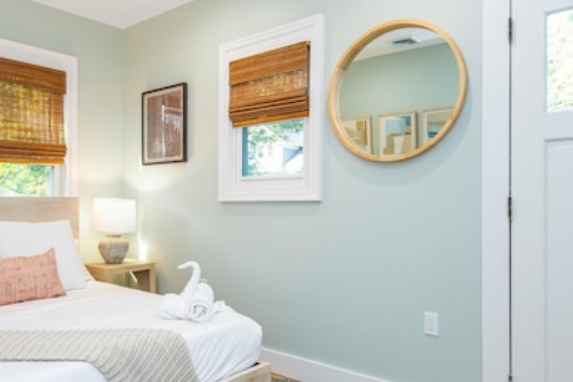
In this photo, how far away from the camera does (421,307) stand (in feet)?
8.42

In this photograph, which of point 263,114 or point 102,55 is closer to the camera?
point 263,114

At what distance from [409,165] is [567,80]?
29.6 inches

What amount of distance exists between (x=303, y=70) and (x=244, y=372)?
1774 millimetres

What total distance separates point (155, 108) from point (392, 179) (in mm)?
2088

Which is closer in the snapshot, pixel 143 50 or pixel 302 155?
pixel 302 155

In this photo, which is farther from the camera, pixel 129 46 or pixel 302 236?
pixel 129 46

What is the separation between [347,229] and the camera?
2813 mm

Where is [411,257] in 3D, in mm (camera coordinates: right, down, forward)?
(632, 346, 2598)

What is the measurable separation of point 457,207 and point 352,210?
1.83 feet

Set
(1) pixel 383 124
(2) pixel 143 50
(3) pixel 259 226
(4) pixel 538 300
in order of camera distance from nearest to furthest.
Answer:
(4) pixel 538 300, (1) pixel 383 124, (3) pixel 259 226, (2) pixel 143 50

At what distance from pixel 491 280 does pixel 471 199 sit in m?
0.39

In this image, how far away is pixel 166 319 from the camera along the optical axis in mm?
2237

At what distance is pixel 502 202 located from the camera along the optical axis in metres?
2.36

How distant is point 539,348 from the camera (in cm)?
226

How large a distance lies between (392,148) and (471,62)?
0.55 meters

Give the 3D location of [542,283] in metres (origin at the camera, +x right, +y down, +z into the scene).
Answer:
(1.10, 0.41, 2.26)

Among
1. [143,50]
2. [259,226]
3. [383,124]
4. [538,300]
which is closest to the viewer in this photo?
[538,300]

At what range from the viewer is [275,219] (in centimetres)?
313

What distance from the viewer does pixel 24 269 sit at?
2594mm

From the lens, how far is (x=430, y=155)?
256 cm

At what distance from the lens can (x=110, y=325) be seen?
6.89ft

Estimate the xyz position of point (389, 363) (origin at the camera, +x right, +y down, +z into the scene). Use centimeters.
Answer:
(54, 93, 267)
